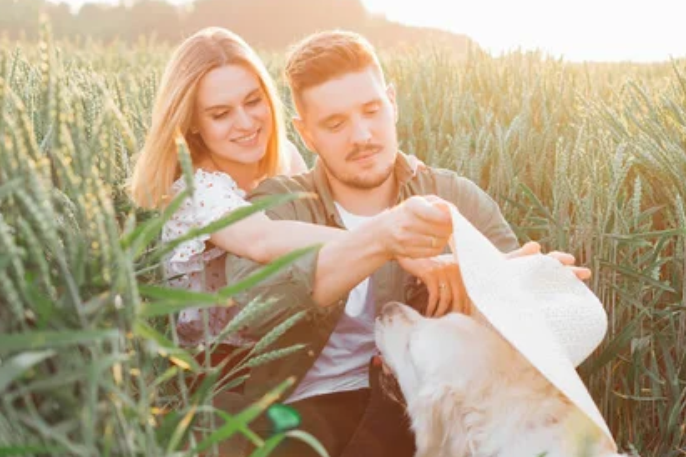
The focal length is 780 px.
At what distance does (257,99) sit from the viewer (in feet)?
10.3

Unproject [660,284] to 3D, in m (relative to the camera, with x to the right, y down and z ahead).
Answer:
(0.99, 0.17, 2.40)

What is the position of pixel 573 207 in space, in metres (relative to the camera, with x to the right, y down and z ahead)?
(0.90, -0.08, 3.03)

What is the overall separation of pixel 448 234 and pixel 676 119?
1891 millimetres

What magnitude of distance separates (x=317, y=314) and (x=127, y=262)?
1.36 metres

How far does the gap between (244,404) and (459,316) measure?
677 mm

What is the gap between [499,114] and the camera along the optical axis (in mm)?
4168

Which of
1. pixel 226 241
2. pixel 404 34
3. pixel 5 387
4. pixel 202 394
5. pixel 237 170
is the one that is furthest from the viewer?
pixel 404 34

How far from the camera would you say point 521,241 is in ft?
10.2

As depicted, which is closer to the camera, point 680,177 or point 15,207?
point 15,207

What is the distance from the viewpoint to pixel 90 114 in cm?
260

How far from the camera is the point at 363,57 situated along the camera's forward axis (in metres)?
2.76

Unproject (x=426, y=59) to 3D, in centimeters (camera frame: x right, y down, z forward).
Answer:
(60, -121, 551)

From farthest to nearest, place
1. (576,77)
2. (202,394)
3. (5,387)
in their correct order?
(576,77) > (202,394) > (5,387)

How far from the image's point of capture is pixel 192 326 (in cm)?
265

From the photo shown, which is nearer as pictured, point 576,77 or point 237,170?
point 237,170

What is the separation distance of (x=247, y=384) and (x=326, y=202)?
0.67 meters

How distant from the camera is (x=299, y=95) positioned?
281 cm

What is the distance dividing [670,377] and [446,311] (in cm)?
73

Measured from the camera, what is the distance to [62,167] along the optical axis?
1.08 meters

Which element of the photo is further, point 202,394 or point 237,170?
point 237,170

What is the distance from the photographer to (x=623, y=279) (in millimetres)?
2651

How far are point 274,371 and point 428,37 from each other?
519cm
